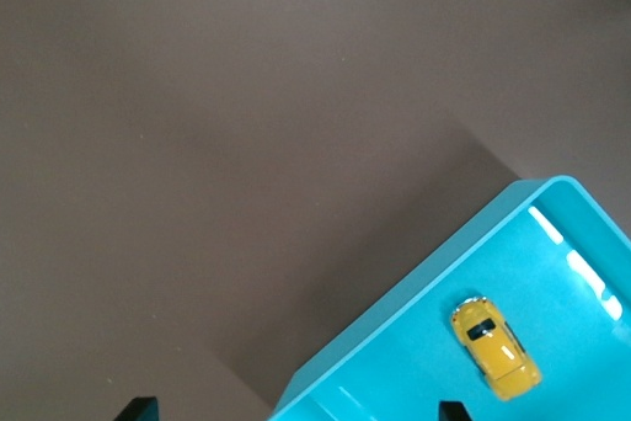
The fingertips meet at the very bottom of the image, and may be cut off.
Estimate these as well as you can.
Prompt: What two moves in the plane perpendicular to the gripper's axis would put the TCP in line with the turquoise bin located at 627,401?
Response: 28.8 centimeters right, 12.4 centimeters down

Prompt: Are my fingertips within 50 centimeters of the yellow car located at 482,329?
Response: yes

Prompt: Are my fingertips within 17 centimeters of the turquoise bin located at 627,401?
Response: no

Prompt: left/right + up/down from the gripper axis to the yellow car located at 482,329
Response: 14.8 centimeters right, 5.4 centimeters down

